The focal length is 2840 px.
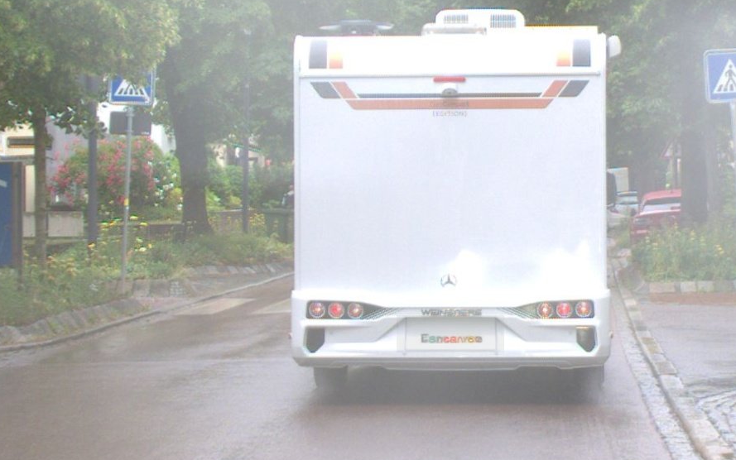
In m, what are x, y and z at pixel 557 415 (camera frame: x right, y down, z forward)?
(1.29, 1.26, 19.26)

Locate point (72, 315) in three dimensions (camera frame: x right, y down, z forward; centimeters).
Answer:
(-323, 93, 3117)

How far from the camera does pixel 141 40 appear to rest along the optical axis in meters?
34.8

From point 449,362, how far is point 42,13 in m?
15.5

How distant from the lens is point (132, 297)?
114ft

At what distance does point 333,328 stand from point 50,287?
12155 millimetres

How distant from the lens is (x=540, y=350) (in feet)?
63.7

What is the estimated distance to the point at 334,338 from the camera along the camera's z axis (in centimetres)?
1945

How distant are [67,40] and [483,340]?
617 inches

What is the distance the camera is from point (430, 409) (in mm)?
19429

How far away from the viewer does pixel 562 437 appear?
19.4 m

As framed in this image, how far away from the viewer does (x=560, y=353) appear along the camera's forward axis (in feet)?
63.5

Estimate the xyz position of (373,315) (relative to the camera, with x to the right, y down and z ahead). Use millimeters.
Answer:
(42, 583, 19428)

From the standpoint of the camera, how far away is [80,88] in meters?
34.9

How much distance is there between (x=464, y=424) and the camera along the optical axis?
63.2 ft
